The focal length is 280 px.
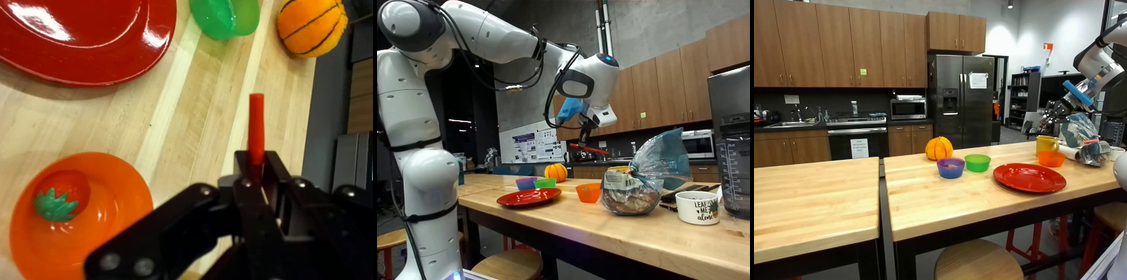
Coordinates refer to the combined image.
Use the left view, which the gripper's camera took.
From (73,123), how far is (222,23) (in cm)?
23.7

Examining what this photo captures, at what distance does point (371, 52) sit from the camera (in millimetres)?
2553

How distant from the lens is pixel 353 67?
261.3cm

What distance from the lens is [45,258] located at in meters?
0.26

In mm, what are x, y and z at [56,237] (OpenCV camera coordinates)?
(-117, 88, 267)

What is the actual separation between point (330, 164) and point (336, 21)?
6.508 ft

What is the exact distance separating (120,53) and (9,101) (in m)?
0.12

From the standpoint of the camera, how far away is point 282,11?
514 mm

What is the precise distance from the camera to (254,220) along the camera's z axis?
9.2 cm

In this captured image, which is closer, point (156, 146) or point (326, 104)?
point (156, 146)

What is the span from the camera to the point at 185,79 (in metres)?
0.39

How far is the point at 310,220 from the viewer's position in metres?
0.10

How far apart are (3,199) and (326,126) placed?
238.9cm

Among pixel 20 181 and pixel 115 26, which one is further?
pixel 115 26

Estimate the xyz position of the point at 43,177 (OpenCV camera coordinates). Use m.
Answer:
(-0.116, 0.030, 0.240)

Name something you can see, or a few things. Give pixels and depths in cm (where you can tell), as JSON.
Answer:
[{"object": "red toy strawberry", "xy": [79, 188], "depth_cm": 24.6}, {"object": "orange ball", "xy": [312, 25], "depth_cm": 47.5}, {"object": "orange cup", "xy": [108, 210], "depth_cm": 29.9}, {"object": "slim red-orange pen", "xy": [257, 123], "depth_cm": 15.6}, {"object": "green bowl", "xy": [225, 17]}, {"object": "red plate", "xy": [85, 65], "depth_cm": 29.5}]

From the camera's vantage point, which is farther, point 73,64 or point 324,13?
point 324,13

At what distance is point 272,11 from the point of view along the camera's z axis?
0.55 meters
